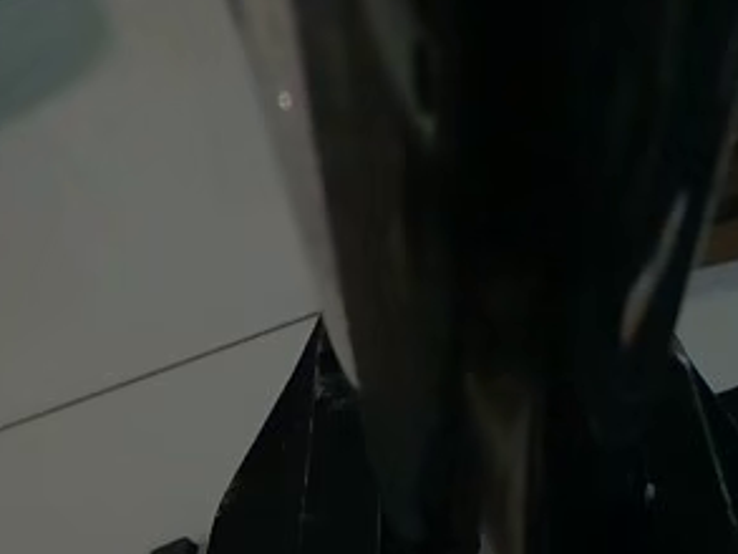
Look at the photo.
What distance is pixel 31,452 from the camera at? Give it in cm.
94.5
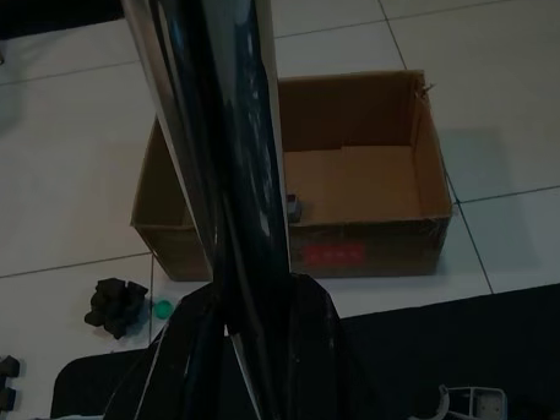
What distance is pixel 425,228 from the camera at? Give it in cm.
72.7
